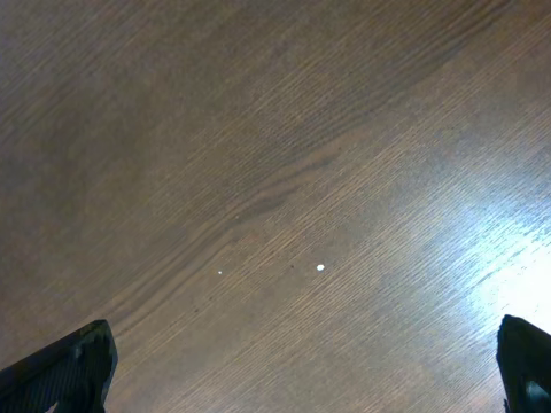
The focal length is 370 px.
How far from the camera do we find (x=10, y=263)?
1.008 feet

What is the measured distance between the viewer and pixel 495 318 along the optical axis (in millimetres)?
294

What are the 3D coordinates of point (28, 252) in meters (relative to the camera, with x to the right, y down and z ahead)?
(-0.198, 0.037, 0.306)

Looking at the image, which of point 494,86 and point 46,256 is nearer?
point 494,86

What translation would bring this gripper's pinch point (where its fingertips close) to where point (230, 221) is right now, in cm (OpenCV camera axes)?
(-4.0, -2.2, 20.2)

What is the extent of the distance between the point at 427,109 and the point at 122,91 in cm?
23.9

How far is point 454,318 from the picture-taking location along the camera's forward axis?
29.5 centimetres

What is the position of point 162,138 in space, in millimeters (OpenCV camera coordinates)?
(-88, -53, 295)

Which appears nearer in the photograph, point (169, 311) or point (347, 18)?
point (347, 18)

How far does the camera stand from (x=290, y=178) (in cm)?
29.3

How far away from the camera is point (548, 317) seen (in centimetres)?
29.2

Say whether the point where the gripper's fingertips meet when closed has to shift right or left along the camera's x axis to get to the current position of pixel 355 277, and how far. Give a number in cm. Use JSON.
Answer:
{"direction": "right", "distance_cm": 6.0}

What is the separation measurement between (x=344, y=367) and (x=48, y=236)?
261 mm

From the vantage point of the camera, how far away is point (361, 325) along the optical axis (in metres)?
0.298

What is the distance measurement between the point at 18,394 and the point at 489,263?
313mm

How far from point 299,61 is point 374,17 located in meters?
0.067

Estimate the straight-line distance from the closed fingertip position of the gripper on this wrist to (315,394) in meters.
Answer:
0.243

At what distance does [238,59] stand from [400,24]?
0.128 m

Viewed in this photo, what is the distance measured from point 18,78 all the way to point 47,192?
91 mm

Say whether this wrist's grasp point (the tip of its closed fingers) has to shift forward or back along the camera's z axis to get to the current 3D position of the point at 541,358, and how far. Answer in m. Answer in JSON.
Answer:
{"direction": "back", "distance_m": 0.024}

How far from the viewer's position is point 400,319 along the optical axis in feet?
0.974

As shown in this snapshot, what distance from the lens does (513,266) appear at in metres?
0.290

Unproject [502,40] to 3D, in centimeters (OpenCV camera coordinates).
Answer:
(17.7, -13.0, 27.9)

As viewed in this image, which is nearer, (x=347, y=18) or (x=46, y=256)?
(x=347, y=18)

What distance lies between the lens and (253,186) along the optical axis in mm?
295
